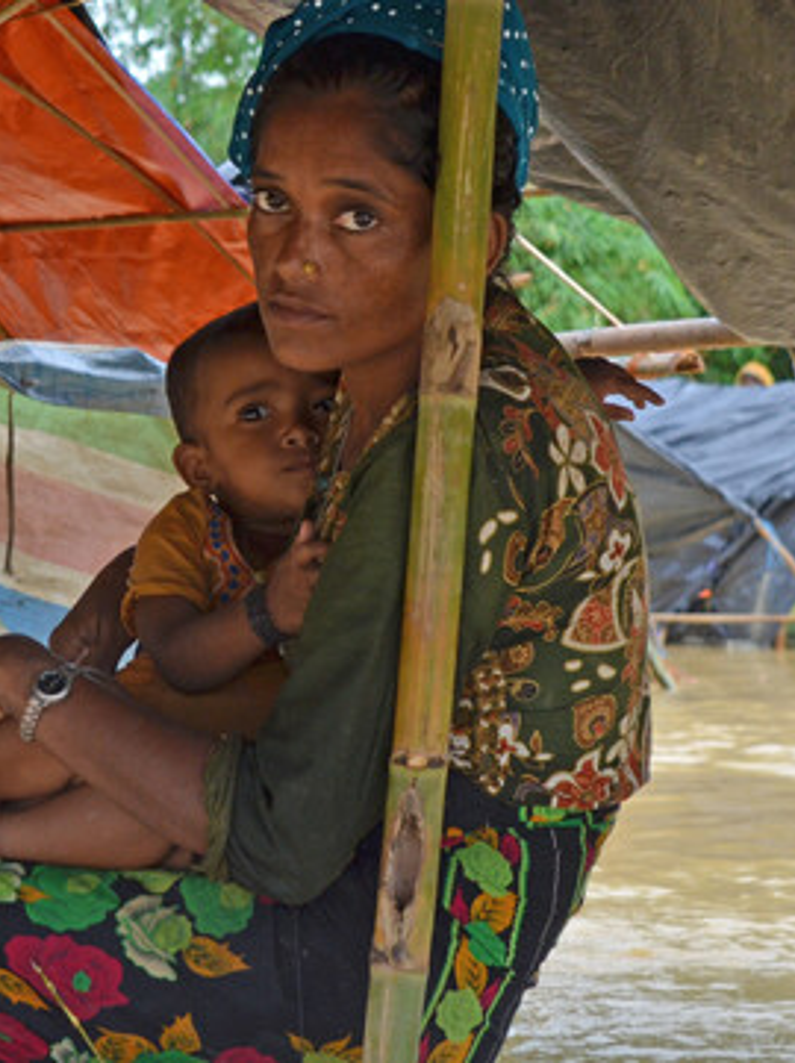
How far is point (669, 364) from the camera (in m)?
5.25
